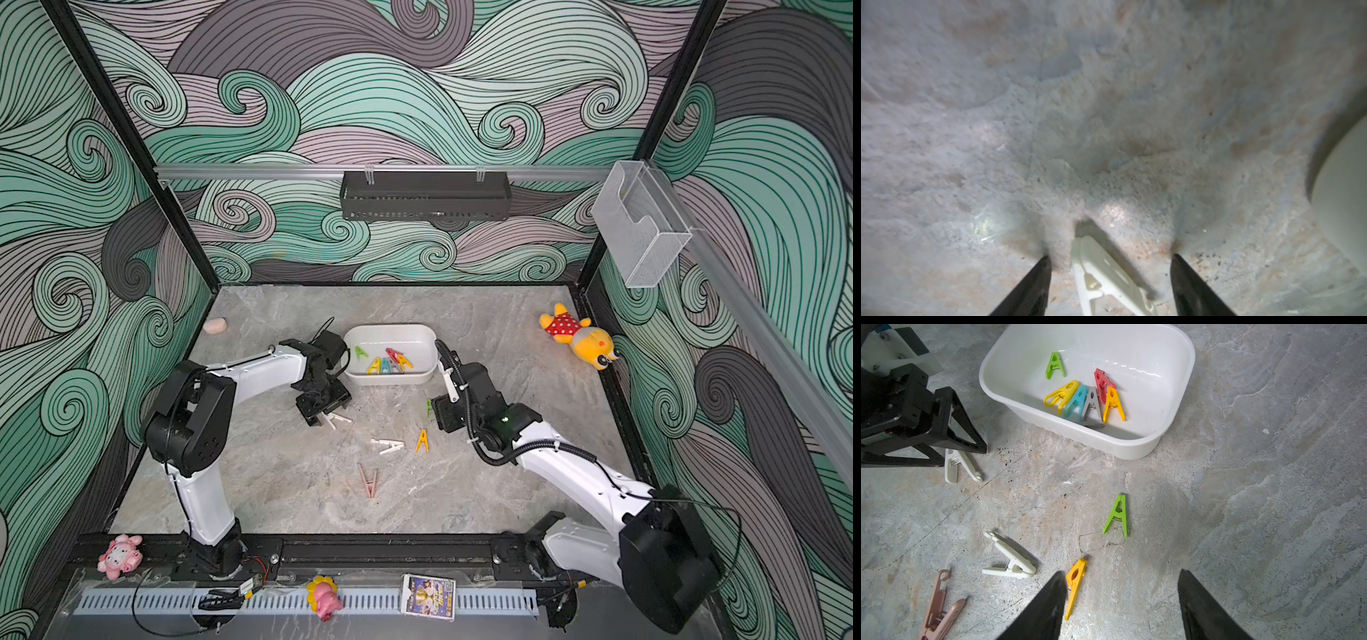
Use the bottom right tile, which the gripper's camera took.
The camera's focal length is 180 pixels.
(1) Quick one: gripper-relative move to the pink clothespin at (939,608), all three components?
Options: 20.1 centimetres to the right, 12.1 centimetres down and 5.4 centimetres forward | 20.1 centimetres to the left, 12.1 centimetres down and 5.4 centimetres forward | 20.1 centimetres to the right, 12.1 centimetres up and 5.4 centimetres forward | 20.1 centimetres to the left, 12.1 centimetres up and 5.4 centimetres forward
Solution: 20.1 centimetres to the left, 12.1 centimetres down and 5.4 centimetres forward
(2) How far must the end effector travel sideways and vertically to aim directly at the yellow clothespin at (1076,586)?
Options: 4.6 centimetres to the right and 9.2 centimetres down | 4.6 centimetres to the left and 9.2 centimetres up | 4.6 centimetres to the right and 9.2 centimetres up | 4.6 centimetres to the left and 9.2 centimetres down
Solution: 4.6 centimetres to the left and 9.2 centimetres down
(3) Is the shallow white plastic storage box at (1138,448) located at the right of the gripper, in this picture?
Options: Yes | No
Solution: Yes
